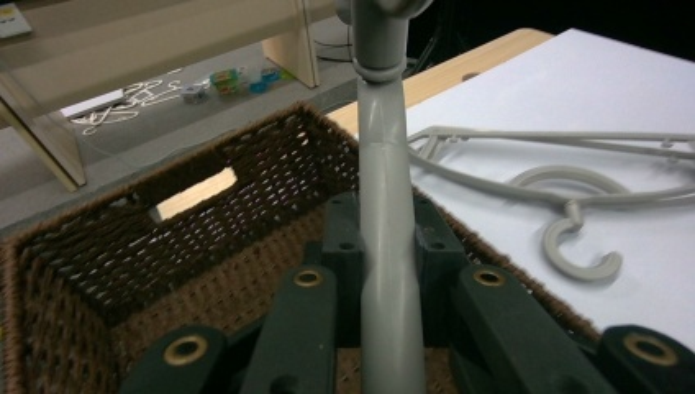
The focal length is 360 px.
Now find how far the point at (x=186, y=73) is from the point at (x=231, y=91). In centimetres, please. 46 cm
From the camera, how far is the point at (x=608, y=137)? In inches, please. 16 in
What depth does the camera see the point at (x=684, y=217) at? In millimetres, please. 362 mm
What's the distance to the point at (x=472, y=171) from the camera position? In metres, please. 0.43 m
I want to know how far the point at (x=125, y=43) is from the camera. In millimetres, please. 1342 mm
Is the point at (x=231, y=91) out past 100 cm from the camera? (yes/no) Yes
